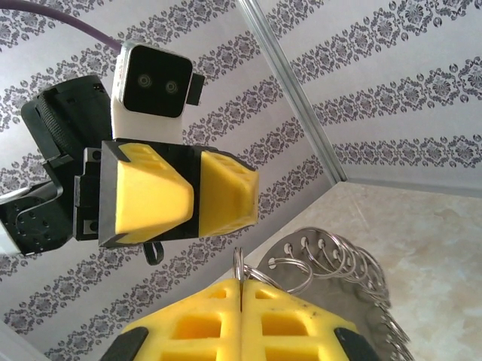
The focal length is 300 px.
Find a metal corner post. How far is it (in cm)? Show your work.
Location: (280, 65)
Opposite edges: (284, 94), (300, 85)
Size in pixels = sqrt((300 - 284)^2 + (94 - 85)^2) = 18 px
Real size ≈ 5.0 cm
Distance = focal length * real size / size in pixels = 300 * 5.0 / 18 = 83.3 cm
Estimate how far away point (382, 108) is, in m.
0.654
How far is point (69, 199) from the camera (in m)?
0.257
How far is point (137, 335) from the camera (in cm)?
6.1
